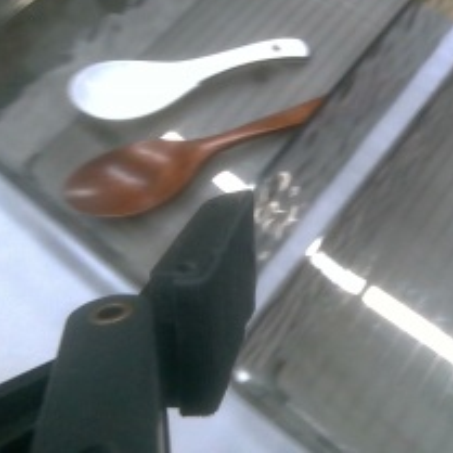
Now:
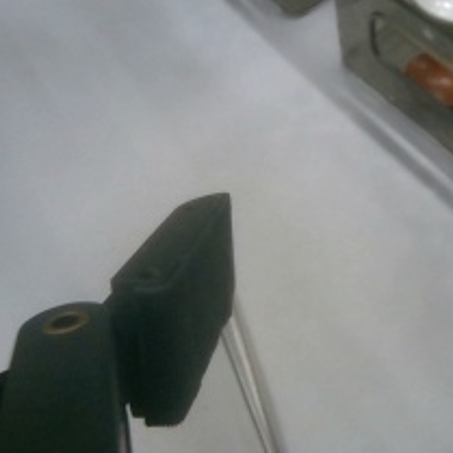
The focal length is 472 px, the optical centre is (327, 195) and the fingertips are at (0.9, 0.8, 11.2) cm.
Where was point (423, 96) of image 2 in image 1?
[91, 218]
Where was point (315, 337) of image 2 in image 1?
out of view
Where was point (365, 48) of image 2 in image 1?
[22, 172]
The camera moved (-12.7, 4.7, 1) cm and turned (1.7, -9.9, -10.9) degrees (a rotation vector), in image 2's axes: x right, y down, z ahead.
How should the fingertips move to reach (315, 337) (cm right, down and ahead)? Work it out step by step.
Match in image 1: out of view, so can't triangulate
Depth ≈ 21.3 cm
Right of the camera = (x - centre x) * depth / focal length = (315 - 327) * 21.3 / 472 = -0.5 cm
Down from the camera = (y - centre y) * depth / focal length = (337 - 195) * 21.3 / 472 = 6.4 cm
Offset = (right, down, depth) - fingertips = (-0.5, 6.4, 21.3) - (0.9, 0.8, 11.2) = (-1.4, 5.6, 10.1) cm
Between the fingers? no
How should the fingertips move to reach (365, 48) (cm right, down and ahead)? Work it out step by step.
Match in image 1: (22, 172)
Lens distortion: small
Corrected for the turn = (22, 172) rotated by (-1.7, 9.9, 10.9) degrees = (135, 143)
Shift in x = 135 - 365 = -230 px
Pixels from centre = 135 - 327 = -192 px
Depth = (focal length * move right - pixels from centre * move ahead) / shift = (472 * (-12.7) - (-192) * 1) / (-230) = (-5994.4 - (-192)) / (-230) = -5802.4 / (-230) = 25.2 cm
Right of the camera = (x - centre x) * depth / focal length = (365 - 327) * 25.2 / 472 = 2.0 cm
Down from the camera = (y - centre y) * depth / focal length = (48 - 195) * 25.2 / 472 = -7.8 cm
Offset = (right, down, depth) - fingertips = (2.0, -7.8, 25.2) - (0.9, 0.8, 11.2) = (1.1, -8.6, 14.0) cm
Between the fingers? no
